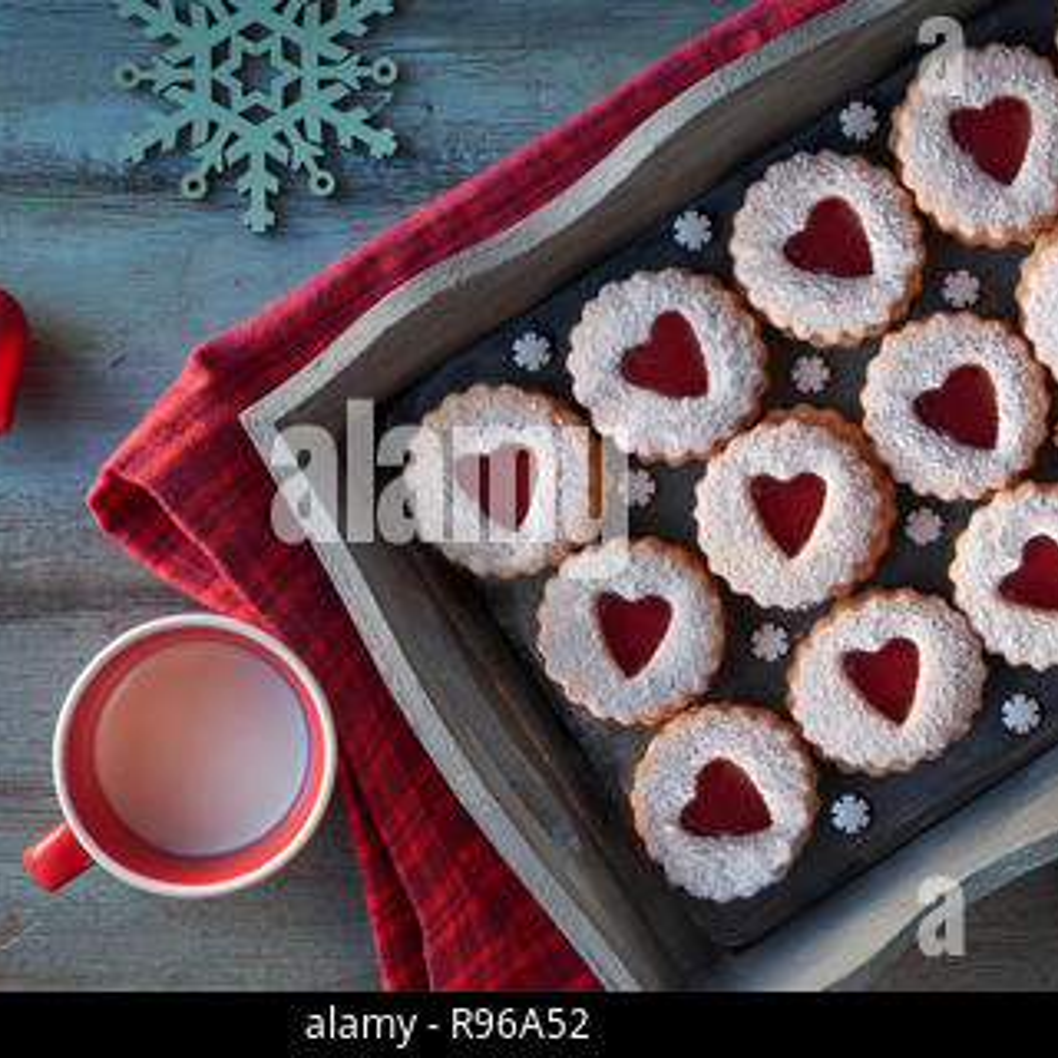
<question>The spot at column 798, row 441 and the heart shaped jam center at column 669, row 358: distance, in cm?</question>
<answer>~4.6 cm</answer>
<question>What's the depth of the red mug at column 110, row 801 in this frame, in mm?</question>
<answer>~601 mm</answer>
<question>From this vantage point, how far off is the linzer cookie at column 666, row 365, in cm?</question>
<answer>~60.8 cm</answer>
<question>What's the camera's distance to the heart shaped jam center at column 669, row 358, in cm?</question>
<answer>~60.8 cm</answer>
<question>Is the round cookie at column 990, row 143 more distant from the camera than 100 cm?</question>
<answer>no</answer>
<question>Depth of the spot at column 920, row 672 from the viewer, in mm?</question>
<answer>~605 mm</answer>
